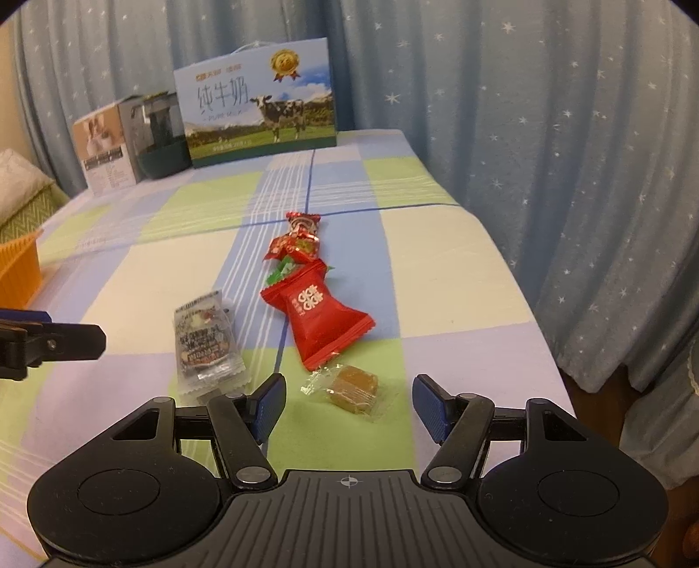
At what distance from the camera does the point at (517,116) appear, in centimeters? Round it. 55 cm
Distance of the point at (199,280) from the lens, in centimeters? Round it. 27 cm
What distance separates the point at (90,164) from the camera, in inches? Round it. 19 in
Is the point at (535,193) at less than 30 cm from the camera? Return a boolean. false
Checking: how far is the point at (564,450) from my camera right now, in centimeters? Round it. 6 cm
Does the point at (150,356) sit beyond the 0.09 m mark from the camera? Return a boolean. true
